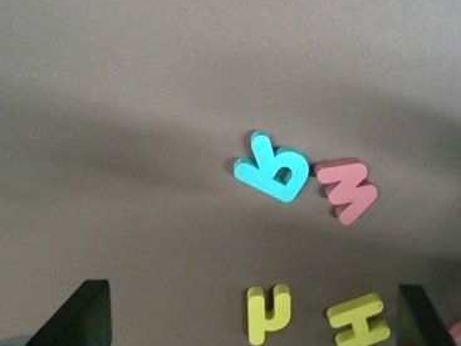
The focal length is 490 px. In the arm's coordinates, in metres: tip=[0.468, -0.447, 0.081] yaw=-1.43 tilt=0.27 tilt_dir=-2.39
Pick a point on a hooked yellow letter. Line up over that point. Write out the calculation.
Hooked yellow letter: pixel (265, 315)
Where the gripper would land: (237, 193)
Gap right in the picture ≈ 0.012 m
Gap up in the picture ≈ -0.074 m
Picture right, in the arm's axes = (cos(yaw), sin(yaw)) = (cos(-1.43), sin(-1.43)) = (0.140, -0.990)
Picture up, in the arm's axes = (-sin(yaw), cos(yaw)) = (0.990, 0.140)
Move = gap right × picture right + gap up × picture up = 0.012 × (0.140, -0.990) + (-0.074) × (0.990, 0.140) = (-0.072, -0.022) m
New position = tip + move = (0.468, -0.447) + (-0.072, -0.022) = (0.396, -0.469) m
Length of the move = √((-0.072)² + (-0.022)²) = 0.075 m
Lined up before moving (within 0.02 m)? 0.075 ≥ 0.02, so no
